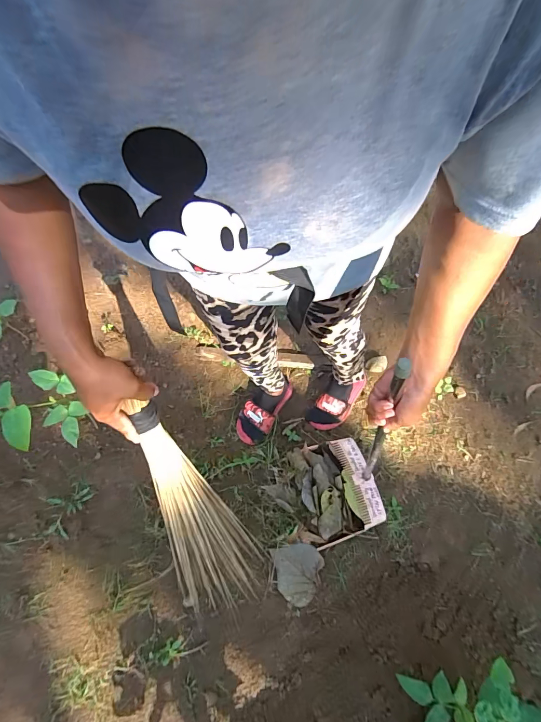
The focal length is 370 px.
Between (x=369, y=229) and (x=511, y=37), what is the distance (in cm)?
12.1

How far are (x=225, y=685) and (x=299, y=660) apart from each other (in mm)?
192

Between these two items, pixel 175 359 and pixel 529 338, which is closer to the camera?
pixel 175 359

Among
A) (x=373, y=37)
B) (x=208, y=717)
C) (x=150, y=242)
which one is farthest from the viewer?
(x=208, y=717)

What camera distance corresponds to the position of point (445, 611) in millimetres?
971

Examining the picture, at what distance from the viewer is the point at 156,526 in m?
1.04

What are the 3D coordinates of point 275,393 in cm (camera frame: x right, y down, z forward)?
(1.6, 10.8, 119.3)

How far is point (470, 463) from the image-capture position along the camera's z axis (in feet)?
4.06

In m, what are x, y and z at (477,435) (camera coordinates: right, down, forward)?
(0.741, 0.265, 1.309)

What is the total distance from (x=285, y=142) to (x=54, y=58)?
0.11 meters

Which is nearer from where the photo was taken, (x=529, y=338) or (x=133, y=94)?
(x=133, y=94)

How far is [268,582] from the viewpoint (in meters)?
0.97

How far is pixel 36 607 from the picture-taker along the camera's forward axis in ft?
3.11

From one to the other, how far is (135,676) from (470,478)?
1105mm

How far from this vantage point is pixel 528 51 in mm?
165

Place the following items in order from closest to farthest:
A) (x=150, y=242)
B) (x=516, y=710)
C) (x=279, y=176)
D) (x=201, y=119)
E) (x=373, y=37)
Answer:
(x=373, y=37) → (x=201, y=119) → (x=279, y=176) → (x=150, y=242) → (x=516, y=710)

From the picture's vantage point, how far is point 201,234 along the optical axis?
26.6cm

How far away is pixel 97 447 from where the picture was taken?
42.84 inches

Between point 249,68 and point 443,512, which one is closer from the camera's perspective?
point 249,68

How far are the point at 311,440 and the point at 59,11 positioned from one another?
1092 millimetres

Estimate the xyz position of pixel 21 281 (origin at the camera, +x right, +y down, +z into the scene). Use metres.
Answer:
(-0.264, -0.084, 0.387)

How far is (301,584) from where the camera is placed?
98.5 cm

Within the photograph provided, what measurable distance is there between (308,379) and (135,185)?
1.13 meters
